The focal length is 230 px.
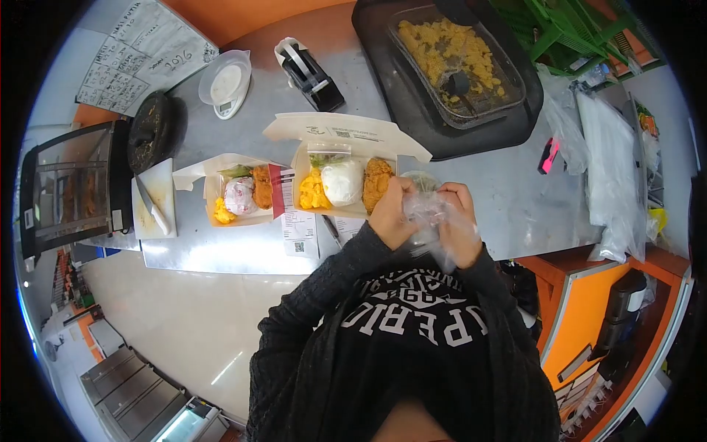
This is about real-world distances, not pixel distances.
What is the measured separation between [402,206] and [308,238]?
253 millimetres

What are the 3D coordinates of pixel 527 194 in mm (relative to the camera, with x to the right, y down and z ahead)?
(367, -73, 392)

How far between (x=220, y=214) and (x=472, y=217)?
0.50 metres

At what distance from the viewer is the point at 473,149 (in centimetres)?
40.1

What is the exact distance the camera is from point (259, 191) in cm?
42.7

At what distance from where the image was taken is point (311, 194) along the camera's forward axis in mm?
427

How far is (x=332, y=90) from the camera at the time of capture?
0.37m

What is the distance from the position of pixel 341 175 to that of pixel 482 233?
0.31m

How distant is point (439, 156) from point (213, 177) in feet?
1.60

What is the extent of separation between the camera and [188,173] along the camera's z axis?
39.5cm

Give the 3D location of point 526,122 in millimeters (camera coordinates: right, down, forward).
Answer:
(375, -238, 367)

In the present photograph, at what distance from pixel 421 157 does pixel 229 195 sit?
1.275 feet

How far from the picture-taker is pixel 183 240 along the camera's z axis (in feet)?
1.75

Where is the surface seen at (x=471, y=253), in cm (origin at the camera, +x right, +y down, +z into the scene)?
(15.3, 3.6, 28.3)

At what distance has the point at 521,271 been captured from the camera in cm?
95.6

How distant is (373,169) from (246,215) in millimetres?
302

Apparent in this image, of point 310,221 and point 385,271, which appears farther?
point 310,221

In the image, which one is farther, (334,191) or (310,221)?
(310,221)

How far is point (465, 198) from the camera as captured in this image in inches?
11.19

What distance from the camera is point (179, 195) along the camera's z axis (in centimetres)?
49.9
